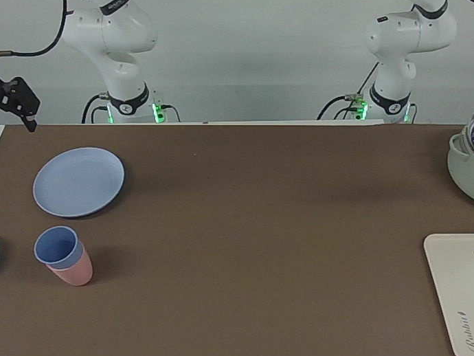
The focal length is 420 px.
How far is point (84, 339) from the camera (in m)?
0.868
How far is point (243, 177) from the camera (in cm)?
112.9
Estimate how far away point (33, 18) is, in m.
1.603
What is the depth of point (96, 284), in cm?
94.1
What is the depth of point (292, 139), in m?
1.212
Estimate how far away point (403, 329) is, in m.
0.897
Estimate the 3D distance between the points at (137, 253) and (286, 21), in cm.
114.5
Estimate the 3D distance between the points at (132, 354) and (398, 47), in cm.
100.3
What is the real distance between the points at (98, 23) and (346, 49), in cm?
105.6
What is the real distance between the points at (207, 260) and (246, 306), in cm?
14.3
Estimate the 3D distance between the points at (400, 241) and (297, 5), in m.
1.057
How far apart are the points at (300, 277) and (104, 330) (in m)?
0.436
